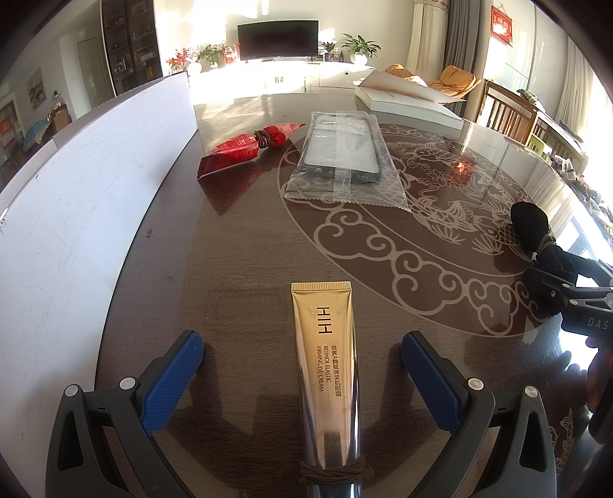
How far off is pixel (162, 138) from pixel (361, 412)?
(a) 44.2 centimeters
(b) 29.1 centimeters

b

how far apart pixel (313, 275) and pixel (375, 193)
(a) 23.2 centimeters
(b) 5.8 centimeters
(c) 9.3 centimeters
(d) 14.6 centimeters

c

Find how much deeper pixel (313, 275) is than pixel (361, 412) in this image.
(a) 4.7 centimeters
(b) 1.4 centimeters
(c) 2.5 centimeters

a

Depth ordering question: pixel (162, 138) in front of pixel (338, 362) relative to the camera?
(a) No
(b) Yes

a

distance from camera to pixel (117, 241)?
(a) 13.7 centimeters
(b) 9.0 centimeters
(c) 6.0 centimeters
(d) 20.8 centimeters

a

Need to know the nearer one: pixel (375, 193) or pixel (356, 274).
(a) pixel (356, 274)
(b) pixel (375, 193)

a

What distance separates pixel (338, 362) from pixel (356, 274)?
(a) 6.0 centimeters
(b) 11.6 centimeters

a

